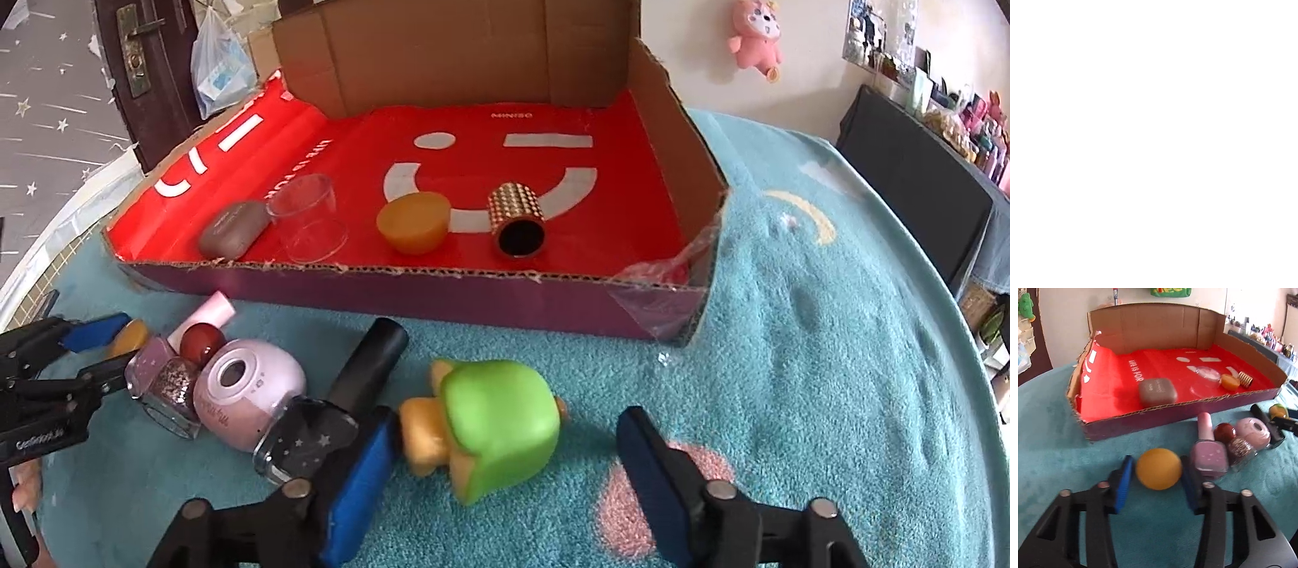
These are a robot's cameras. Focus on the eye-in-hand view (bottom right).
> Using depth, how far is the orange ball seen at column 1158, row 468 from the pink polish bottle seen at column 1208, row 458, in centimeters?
approx. 4.5 centimeters
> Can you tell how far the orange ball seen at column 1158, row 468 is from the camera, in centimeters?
approx. 9.9 centimeters
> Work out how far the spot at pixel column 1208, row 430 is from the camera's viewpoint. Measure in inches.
approx. 5.2 inches
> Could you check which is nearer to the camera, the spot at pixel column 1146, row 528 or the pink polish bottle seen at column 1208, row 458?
the spot at pixel column 1146, row 528
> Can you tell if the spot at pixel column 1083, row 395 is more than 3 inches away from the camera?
yes
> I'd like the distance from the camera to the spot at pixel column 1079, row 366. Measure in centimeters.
approx. 12.6 centimeters
